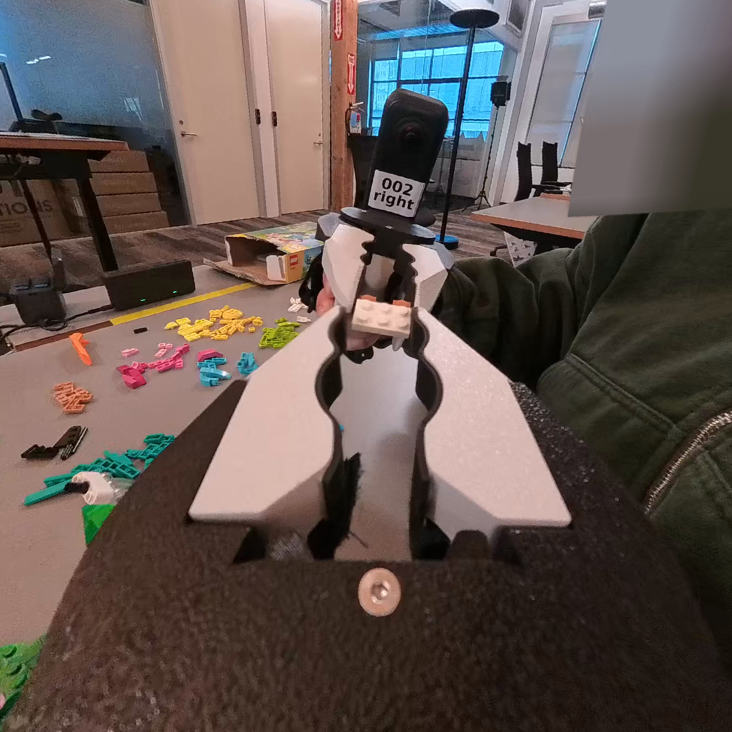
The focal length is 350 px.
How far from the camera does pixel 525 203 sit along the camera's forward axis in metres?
2.153

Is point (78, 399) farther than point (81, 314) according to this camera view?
No

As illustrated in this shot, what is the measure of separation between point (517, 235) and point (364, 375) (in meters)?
1.670

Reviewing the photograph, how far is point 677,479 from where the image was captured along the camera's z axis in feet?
0.534

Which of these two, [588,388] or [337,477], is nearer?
[337,477]

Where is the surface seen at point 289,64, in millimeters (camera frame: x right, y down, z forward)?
(-915, -3613, 4039)

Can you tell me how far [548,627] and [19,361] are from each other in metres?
0.578

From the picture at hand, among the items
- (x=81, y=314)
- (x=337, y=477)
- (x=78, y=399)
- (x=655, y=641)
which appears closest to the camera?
(x=655, y=641)

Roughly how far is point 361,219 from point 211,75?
464.8 cm

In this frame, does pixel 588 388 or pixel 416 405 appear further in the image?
pixel 416 405

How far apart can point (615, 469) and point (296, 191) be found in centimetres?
539.9

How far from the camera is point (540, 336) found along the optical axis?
0.378 m

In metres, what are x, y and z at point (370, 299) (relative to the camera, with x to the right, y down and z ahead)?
(0.002, -0.031, 0.156)

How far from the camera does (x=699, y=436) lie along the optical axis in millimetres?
161

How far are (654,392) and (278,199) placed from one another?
5124mm

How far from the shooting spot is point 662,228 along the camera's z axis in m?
0.230

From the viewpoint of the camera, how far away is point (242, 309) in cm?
58.7

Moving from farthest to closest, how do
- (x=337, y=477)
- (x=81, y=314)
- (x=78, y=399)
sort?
(x=81, y=314) → (x=78, y=399) → (x=337, y=477)

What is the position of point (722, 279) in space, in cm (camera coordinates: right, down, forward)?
(19.9, -4.9, 19.0)

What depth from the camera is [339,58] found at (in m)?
3.064

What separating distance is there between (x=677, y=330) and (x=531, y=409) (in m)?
0.182

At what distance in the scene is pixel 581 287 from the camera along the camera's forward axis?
351mm

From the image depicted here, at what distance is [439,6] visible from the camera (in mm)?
4120
